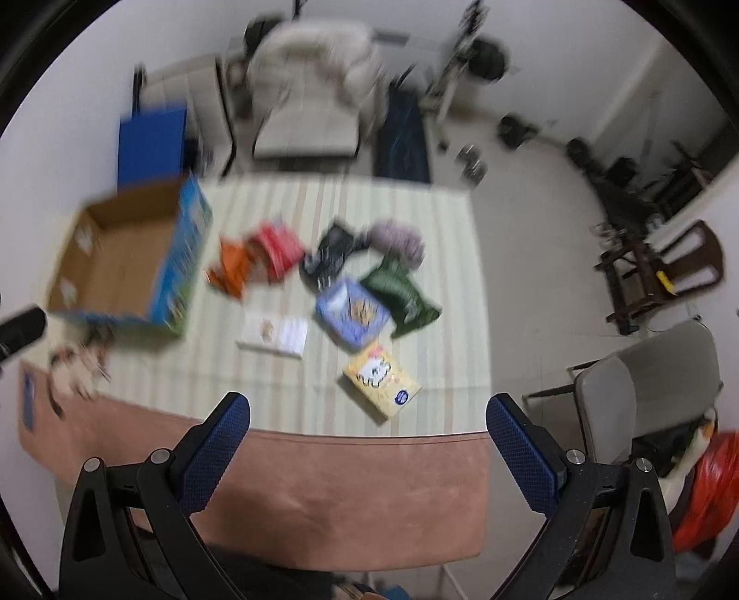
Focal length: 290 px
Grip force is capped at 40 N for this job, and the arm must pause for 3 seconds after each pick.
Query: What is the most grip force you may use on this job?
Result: I may use at most 40 N of grip force.
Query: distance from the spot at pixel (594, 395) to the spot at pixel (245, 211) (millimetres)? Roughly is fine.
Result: 1273
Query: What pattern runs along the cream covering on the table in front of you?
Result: Stripes
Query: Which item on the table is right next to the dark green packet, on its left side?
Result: The blue pack
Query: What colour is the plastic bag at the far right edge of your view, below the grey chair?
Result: Red
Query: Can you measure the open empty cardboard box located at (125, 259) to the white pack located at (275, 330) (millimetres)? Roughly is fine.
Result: 421
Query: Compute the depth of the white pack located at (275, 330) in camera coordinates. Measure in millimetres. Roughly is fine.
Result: 488
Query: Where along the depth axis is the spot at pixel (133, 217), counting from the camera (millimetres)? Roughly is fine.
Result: 467
